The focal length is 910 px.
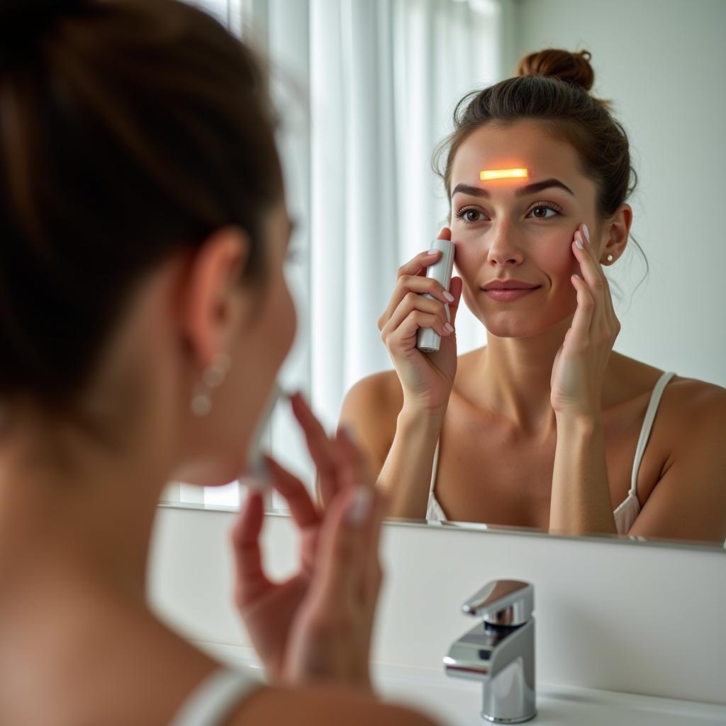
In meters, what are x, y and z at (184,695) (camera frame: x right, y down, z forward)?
(-0.07, 0.14, 0.38)

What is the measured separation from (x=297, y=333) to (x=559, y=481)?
0.46m

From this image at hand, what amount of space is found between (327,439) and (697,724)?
1.47 ft

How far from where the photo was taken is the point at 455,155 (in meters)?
0.95

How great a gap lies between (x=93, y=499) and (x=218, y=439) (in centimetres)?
8

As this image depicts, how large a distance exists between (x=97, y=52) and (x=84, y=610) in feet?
0.79

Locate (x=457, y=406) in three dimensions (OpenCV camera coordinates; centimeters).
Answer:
(10, 5, 95)

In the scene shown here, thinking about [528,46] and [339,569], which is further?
[528,46]

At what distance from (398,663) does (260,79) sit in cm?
66

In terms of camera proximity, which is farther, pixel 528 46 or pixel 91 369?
pixel 528 46

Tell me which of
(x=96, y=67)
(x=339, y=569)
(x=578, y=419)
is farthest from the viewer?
(x=578, y=419)

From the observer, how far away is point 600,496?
876mm

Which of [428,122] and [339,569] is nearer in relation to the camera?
[339,569]

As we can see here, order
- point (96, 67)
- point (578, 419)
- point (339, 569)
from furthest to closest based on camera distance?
point (578, 419), point (339, 569), point (96, 67)

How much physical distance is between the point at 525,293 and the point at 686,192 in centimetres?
19

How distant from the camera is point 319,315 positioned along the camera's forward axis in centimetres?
104

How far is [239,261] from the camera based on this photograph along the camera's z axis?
16.7 inches

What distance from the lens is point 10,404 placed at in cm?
40

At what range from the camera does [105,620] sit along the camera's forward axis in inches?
15.5

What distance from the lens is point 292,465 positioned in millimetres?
1033

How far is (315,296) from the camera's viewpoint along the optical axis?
3.42 ft

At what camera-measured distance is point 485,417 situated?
946mm

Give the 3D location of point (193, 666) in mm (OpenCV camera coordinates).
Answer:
(-73, 131, 391)
